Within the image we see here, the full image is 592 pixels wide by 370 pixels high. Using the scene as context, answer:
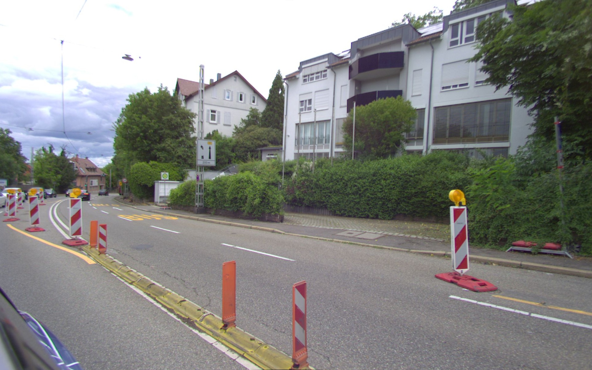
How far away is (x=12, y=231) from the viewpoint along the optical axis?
458 inches

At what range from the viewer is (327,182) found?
1815cm

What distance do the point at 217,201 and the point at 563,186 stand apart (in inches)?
613

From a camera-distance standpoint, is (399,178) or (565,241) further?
(399,178)

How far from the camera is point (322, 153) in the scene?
1133 inches

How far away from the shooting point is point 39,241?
9.18 m

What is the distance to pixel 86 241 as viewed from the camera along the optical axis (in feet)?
29.8

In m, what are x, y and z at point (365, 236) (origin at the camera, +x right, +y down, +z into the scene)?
(2.44, 1.69, 10.11)

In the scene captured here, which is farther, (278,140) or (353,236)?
(278,140)

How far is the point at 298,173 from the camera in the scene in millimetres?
20471

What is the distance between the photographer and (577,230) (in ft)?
22.4

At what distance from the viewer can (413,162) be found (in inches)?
592

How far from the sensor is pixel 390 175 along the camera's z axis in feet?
50.2

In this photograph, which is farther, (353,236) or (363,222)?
(363,222)

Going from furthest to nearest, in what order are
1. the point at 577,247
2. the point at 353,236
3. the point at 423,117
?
1. the point at 423,117
2. the point at 353,236
3. the point at 577,247

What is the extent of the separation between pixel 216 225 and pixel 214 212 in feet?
12.4

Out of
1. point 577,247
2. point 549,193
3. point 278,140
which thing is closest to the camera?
point 577,247

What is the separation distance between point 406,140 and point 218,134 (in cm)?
2755

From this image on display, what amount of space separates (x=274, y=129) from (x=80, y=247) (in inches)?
1337

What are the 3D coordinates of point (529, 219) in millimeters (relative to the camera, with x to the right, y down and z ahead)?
(5799, 843, 7491)

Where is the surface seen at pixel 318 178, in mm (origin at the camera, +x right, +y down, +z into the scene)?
(1649, -355, 18774)

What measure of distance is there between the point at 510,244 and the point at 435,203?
20.3 feet

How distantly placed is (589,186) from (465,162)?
7.43m
